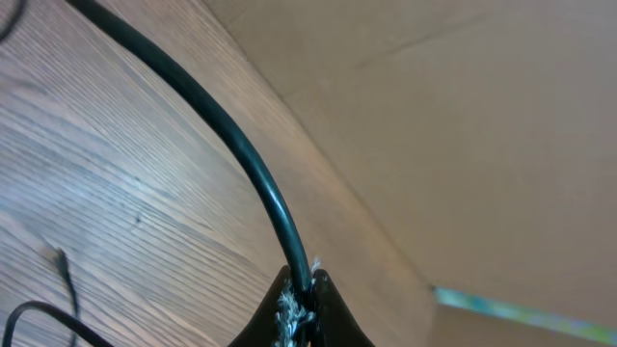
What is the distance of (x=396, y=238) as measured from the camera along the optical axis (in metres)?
0.77

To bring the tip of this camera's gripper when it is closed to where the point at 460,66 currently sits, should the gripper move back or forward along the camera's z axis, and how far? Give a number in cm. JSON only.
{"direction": "forward", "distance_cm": 28.0}

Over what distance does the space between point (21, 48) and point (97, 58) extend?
6.9cm

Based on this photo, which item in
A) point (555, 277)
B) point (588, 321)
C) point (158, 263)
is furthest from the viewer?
point (588, 321)

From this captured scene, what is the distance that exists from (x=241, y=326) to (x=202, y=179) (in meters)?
0.23

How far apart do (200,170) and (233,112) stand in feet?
0.36

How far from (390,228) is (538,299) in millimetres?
349

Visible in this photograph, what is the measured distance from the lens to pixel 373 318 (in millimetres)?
703

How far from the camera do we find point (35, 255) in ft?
1.08

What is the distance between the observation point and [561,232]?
0.50 m

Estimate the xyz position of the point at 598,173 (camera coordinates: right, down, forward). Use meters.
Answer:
(0.369, -0.001, 0.396)

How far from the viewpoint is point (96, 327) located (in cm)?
36.2

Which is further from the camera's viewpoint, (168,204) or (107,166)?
(168,204)

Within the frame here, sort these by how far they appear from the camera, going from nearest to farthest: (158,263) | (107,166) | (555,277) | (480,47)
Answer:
(480,47)
(107,166)
(158,263)
(555,277)

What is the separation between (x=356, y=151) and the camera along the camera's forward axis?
590mm

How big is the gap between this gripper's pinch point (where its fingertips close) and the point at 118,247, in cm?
37.5

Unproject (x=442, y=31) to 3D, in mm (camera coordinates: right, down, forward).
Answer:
(152, -163, 354)

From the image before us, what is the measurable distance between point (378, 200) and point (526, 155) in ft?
1.00

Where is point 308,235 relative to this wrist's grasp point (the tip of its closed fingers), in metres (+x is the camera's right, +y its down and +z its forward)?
(0.000, 0.082, 0.496)

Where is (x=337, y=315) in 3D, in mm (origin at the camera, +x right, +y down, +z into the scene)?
(6, 29, 64)

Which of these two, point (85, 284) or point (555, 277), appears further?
point (555, 277)

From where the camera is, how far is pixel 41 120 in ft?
1.12

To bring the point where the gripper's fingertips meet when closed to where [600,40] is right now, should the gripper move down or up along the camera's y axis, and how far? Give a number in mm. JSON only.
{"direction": "up", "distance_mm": 160}

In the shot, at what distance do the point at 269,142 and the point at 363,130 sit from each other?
0.538ft

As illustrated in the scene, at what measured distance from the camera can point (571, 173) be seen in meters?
0.41

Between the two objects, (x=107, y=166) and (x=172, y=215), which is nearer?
(x=107, y=166)

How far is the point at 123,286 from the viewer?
38.3 cm
